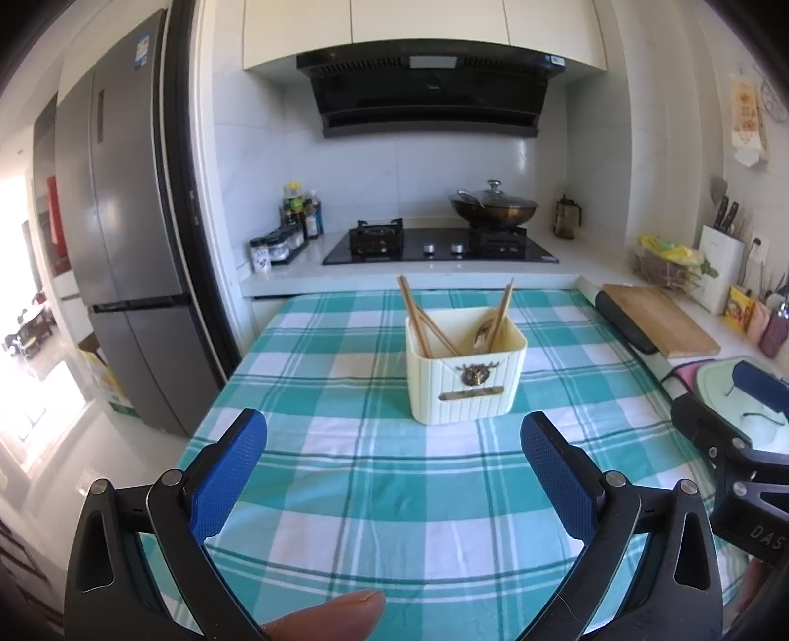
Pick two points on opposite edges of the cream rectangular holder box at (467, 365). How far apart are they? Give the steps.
Actual span ≈ 17.6 cm
Opposite edges: (464, 308), (470, 419)
Span in pixels = √((470 - 464)² + (419 - 308)²) = 111 px
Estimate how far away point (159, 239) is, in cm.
71.5
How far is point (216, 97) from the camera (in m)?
0.575
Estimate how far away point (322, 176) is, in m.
1.198
